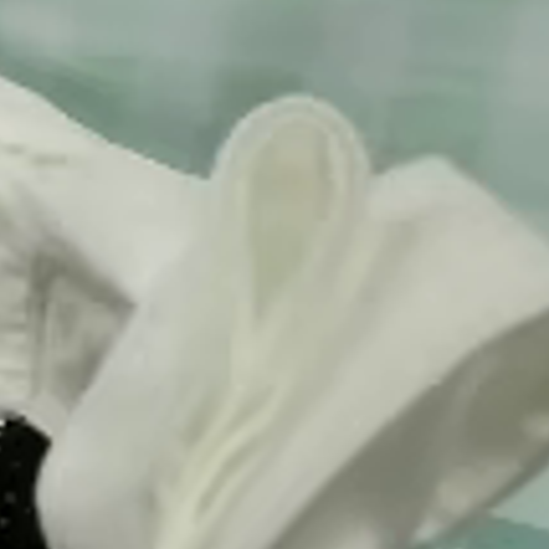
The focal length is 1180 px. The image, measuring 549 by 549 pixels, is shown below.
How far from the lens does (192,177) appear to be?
1.646 ft

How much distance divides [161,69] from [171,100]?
1.5 centimetres

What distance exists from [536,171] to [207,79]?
0.143 m

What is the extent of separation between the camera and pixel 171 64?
517 millimetres

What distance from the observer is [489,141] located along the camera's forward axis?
1.536 feet

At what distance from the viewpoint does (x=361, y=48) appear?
492 millimetres

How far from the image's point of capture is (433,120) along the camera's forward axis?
47.7 cm

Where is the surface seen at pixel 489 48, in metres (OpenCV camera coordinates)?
(0.083, -0.087, 0.476)

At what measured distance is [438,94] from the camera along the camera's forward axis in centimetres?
47.8

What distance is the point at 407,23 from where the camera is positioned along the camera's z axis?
488 mm

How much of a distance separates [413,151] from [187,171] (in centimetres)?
9.5

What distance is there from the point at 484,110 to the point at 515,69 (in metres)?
0.019

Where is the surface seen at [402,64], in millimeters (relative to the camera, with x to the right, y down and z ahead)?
(50, -83, 485)

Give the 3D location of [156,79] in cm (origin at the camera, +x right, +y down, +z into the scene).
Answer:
(-5.2, -8.5, 51.7)

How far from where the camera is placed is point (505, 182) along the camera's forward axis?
1.520 feet

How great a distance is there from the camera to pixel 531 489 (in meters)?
0.437
